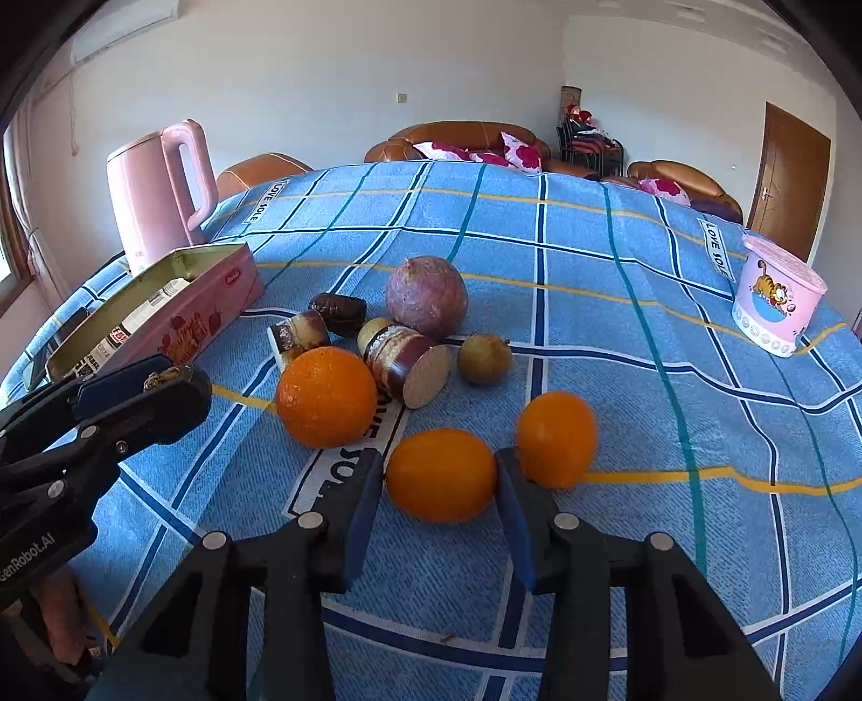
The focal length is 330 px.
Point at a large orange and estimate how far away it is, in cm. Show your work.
Pixel: (327, 390)
Opposite edges: (314, 348), (337, 446)
Apparent size = √((337 − 314)² + (446 − 348)²) = 101 px
Actual size ≈ 4.3 cm
Distance from the camera = focal length × actual size / apparent size = 330 × 4.3 / 101 = 14.0 cm
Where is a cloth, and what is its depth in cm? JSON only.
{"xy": [680, 451], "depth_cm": 12.2}
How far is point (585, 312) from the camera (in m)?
0.212
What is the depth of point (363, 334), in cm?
17.3
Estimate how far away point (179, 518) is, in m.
0.109
